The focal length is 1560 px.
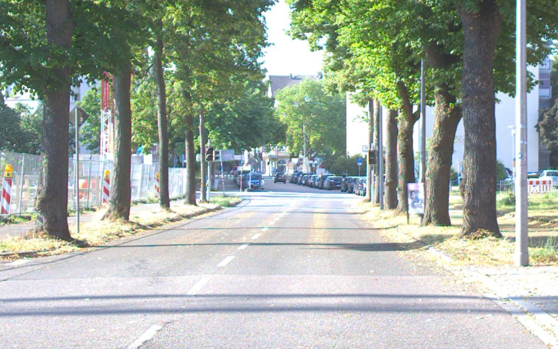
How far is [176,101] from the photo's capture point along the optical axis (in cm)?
5681

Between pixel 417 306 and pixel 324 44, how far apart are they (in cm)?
5988

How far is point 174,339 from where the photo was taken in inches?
500

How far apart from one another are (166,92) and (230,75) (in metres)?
3.21

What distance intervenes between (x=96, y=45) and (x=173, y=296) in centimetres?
1687

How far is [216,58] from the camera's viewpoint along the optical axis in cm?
6732

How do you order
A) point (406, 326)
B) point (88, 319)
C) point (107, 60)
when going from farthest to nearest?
point (107, 60)
point (88, 319)
point (406, 326)

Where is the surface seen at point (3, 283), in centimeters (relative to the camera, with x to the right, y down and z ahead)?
(-350, 137, 1992)

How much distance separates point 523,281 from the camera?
18.9 metres

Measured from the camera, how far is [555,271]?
66.5 feet

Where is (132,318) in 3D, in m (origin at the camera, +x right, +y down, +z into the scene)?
(-1.39, 1.36, 14.83)

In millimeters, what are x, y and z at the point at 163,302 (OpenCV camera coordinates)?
(-1201, 1321, 16272)

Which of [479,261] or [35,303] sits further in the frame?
[479,261]

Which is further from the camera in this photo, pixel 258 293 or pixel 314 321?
pixel 258 293

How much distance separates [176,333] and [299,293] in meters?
4.07

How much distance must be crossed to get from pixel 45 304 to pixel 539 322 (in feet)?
18.0

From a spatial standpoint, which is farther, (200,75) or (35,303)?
(200,75)

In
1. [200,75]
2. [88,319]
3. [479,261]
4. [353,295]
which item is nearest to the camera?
[88,319]

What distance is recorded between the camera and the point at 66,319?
14912 millimetres

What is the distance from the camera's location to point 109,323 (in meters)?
14.3

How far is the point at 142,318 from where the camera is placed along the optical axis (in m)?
14.7

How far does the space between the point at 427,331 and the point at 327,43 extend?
204 feet

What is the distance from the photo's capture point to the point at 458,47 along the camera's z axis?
37.3 metres
